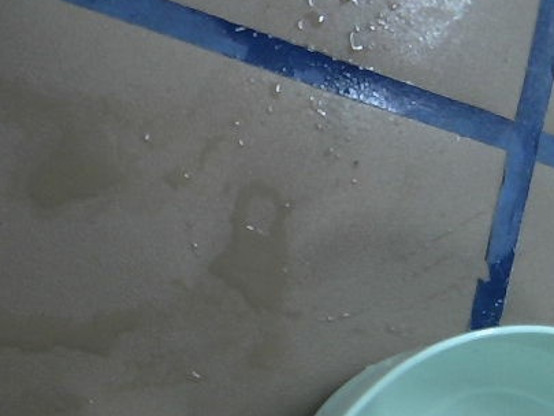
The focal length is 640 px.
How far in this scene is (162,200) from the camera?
17.4cm

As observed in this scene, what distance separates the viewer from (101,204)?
0.558 ft

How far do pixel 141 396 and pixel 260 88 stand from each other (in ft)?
0.301

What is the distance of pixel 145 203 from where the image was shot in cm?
17.3

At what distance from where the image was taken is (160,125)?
0.176 m

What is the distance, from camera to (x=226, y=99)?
181 millimetres

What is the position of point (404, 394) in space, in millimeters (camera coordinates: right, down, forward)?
(34, 50, 168)

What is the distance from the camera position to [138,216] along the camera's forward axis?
172 millimetres

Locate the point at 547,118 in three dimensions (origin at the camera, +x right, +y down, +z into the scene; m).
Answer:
(0.085, -0.028, 0.205)

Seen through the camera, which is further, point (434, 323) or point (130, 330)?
point (434, 323)

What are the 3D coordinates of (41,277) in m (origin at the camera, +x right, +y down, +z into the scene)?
(-0.062, 0.018, 0.165)

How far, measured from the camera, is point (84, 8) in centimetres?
17.4

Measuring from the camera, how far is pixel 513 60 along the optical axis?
0.204m

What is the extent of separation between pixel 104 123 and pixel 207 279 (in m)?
0.051

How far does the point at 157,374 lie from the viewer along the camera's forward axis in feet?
0.555

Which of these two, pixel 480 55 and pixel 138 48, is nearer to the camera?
pixel 138 48

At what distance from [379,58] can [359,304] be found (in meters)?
0.073

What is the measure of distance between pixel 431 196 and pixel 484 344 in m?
0.049

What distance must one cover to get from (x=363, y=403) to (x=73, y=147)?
0.100 m

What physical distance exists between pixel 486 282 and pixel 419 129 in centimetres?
5.1

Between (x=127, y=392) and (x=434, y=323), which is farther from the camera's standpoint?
(x=434, y=323)
